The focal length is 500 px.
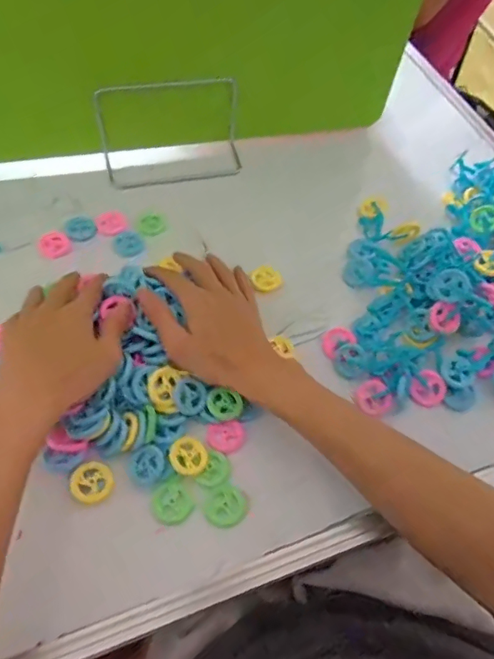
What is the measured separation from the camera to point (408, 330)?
1.527 ft

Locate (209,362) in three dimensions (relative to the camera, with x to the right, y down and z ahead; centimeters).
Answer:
(-3.0, 2.6, 39.5)

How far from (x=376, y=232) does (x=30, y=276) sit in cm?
35.2

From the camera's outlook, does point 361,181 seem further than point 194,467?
Yes

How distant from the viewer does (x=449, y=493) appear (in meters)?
0.348

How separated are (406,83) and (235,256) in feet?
1.266

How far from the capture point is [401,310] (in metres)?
0.472

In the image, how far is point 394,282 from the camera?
0.484 meters

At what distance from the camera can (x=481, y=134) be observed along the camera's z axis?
25.50 inches

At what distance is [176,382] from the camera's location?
0.401m

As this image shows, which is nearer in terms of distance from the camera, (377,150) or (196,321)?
(196,321)

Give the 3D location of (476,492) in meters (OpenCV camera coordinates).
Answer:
(0.157, 0.112, 0.345)

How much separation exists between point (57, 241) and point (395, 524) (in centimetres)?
39.3

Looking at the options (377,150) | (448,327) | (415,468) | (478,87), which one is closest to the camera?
(415,468)

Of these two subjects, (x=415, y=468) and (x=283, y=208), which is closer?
(x=415, y=468)

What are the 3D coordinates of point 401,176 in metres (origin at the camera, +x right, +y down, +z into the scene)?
(0.186, -0.185, 0.605)

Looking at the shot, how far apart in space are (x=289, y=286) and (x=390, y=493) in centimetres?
33.5

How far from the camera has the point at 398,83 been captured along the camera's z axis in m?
0.766

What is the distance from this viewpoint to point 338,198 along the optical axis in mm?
613

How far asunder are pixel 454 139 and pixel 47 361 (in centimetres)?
62.2

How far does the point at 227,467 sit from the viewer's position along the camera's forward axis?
391 mm

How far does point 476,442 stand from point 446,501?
0.108 m

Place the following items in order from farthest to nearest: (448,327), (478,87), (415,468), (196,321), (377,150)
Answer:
1. (478,87)
2. (377,150)
3. (448,327)
4. (196,321)
5. (415,468)
